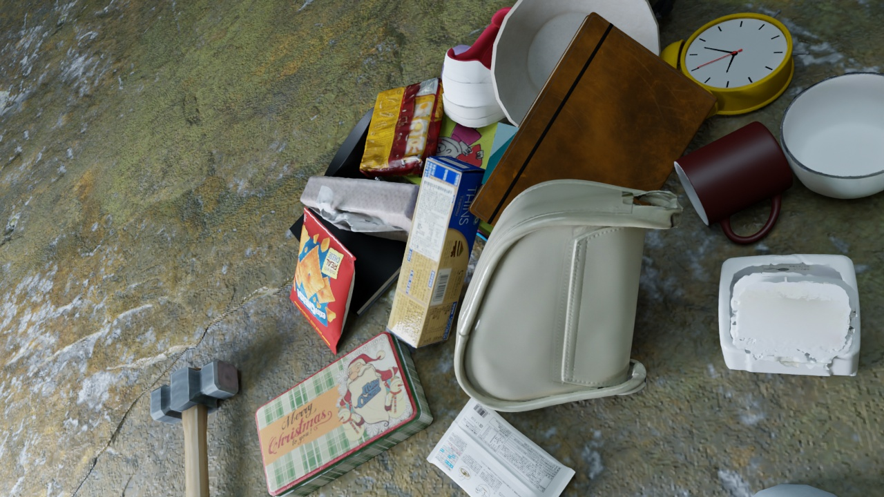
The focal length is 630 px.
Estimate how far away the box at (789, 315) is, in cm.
52.4
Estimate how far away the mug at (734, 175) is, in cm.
62.0
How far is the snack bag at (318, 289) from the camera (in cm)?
80.9
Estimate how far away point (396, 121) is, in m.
0.761
